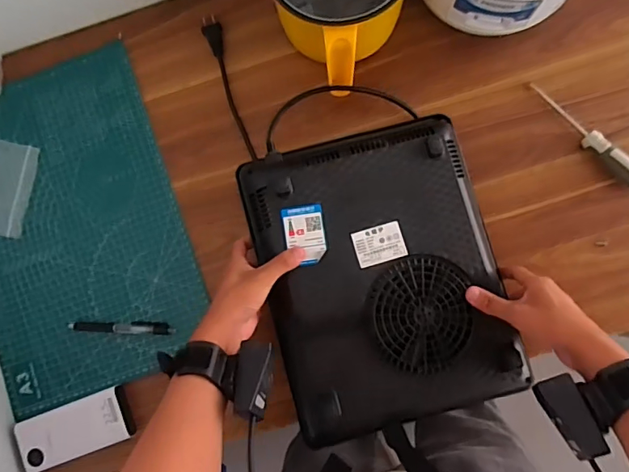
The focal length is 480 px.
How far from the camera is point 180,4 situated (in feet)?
2.243

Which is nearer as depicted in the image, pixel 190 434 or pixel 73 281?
pixel 190 434

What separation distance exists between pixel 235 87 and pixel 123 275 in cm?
29.5

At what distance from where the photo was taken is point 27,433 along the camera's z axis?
61.2 centimetres

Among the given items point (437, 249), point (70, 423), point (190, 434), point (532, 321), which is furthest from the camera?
point (70, 423)

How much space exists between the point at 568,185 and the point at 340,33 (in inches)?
13.52

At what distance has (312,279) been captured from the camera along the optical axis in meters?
0.542

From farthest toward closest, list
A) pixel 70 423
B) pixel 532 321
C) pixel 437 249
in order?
pixel 70 423, pixel 437 249, pixel 532 321

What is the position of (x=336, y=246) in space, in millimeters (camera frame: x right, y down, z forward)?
(25, 12, 547)

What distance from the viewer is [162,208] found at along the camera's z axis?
64.7 cm

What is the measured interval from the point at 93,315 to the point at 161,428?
0.981 feet

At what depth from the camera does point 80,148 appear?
663 mm

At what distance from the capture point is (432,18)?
63.1 centimetres

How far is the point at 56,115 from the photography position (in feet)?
2.198

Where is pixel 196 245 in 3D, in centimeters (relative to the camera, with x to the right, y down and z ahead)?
(-15.7, 1.2, 64.1)

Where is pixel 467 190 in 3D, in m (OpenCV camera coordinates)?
(0.178, -0.053, 0.573)

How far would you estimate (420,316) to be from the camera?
1.768 feet

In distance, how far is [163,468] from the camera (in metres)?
0.377

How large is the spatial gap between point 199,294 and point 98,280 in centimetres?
14.3

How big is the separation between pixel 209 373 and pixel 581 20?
25.02 inches

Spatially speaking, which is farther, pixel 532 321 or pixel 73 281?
pixel 73 281

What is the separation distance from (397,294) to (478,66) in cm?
32.3

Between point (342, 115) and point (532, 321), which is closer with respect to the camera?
point (532, 321)
